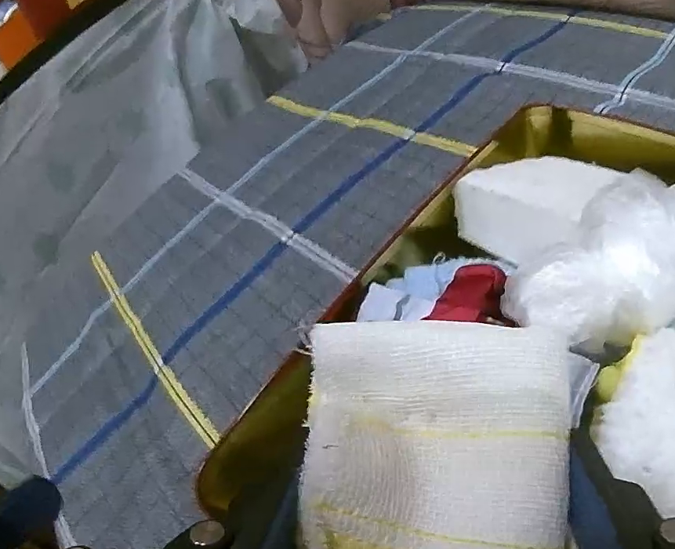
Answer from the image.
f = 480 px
Which object has the greater depth, point (641, 207) or point (84, 206)? -> point (84, 206)
how much further back is point (131, 261) compared to point (633, 112)
In cm, please. Digits only. -> 10.7
what is distance of point (125, 415) to the camera
In cm, please. Digits only. -> 25.6
From this vantage point, how far off is point (225, 46)? In cm, please. Digits only. -> 76.5
What depth does the camera see point (626, 354) at? In cm, please. Digits only. -> 11.6
